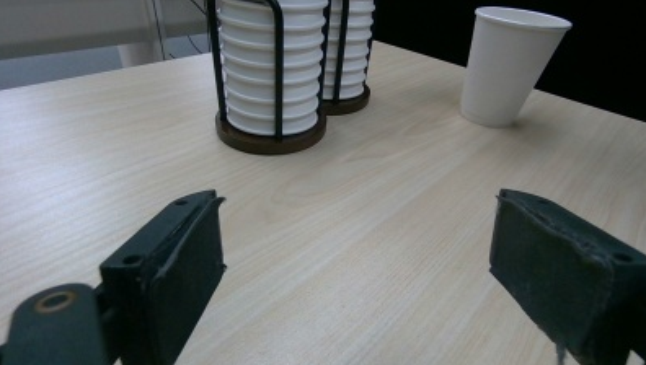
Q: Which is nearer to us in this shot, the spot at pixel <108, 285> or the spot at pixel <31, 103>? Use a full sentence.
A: Weighing the spot at pixel <108, 285> against the spot at pixel <31, 103> for camera distance, the nearer is the spot at pixel <108, 285>.
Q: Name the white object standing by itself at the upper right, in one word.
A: Cup
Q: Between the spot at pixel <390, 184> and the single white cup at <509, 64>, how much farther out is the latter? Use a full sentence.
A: Compared with the spot at pixel <390, 184>, the single white cup at <509, 64> is farther from the lens by 5.2 centimeters.
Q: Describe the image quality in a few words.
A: Slightly soft and low resolution
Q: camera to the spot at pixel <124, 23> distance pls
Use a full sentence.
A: The z-distance from the camera to the spot at pixel <124, 23> is 149.6 centimeters.
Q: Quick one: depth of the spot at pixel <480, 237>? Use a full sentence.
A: The spot at pixel <480, 237> is at a depth of 24.6 centimeters.
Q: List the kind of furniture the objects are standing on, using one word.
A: Table
